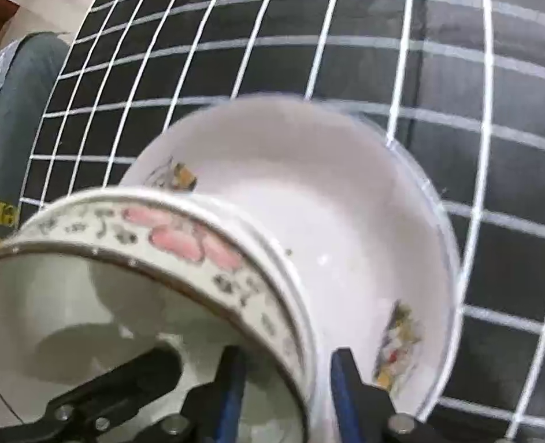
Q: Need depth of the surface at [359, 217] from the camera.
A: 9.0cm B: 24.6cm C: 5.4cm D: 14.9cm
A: D
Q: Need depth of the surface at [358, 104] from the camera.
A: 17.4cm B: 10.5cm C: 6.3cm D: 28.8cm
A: A
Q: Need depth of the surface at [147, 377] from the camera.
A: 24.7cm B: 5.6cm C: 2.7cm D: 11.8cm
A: D
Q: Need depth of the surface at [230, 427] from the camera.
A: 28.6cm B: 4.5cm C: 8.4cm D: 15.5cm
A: C
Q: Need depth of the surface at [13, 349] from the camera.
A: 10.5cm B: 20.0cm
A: A
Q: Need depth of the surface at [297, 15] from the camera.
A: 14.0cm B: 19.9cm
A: B
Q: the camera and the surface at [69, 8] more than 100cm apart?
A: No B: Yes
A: B
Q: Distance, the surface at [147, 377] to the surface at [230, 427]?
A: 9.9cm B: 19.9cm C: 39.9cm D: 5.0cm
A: D
